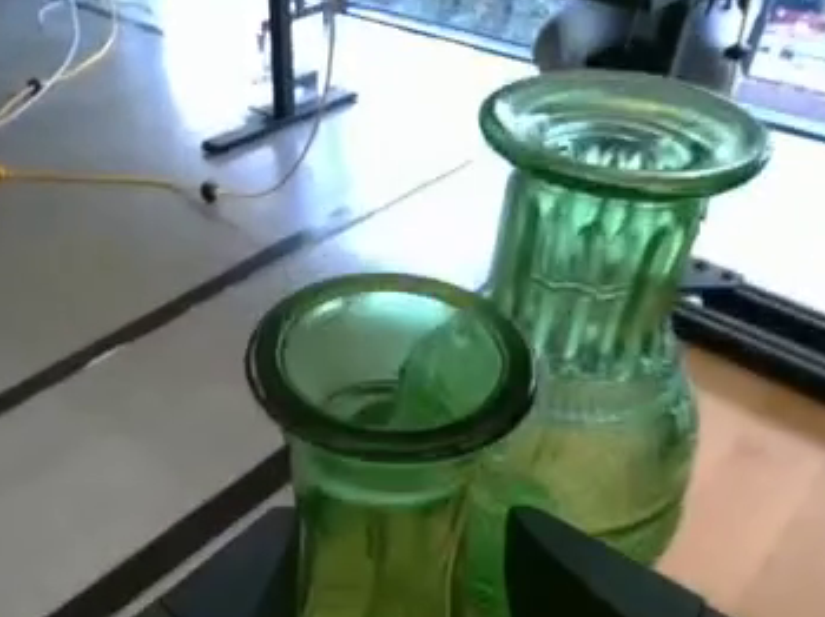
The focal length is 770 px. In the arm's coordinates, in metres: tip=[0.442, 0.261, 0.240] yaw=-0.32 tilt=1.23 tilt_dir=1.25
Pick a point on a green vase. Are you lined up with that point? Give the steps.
Green vase: pixel (387, 356)
Going straight down, the gripper lands at: (399, 536)
Gap right in the image ≈ -0.003 m
Gap up in the image ≈ 0.010 m
Image right, in the arm's axes = (cos(yaw), sin(yaw)) = (cos(-0.32), sin(-0.32)) = (0.949, -0.315)
Image up, in the arm's axes = (-sin(yaw), cos(yaw)) = (0.315, 0.949)
Move = gap right × image right + gap up × image up = -0.003 × (0.949, -0.315) + 0.010 × (0.315, 0.949) = (0.000, 0.010) m
New position = tip + move = (0.442, 0.261) + (0.000, 0.010) = (0.442, 0.271) m
Length of the move = √(0.000² + 0.010²) = 0.010 m
Lined up (within 0.02 m)? 0.010 < 0.02, so yes
